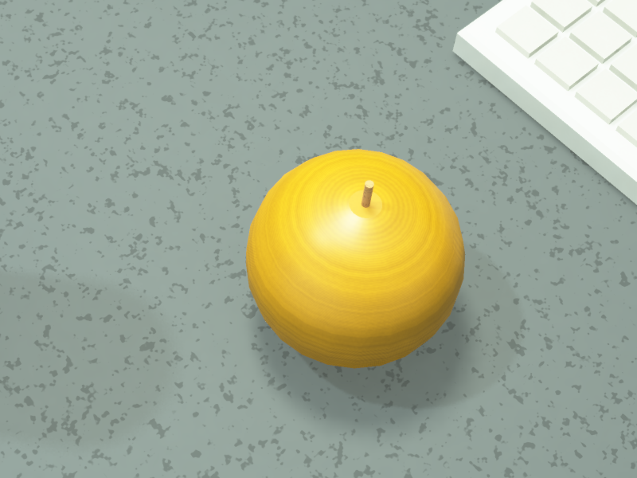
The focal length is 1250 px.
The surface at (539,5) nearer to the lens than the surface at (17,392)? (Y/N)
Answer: N
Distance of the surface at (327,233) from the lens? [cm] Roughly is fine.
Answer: 35 cm
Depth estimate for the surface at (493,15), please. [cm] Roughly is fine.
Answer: 46 cm
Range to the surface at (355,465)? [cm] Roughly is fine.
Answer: 38 cm
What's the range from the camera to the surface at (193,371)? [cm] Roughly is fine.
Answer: 39 cm
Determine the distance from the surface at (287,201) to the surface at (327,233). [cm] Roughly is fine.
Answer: 2 cm
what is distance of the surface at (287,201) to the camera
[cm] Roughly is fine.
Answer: 36 cm
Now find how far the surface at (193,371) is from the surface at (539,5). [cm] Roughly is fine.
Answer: 19 cm
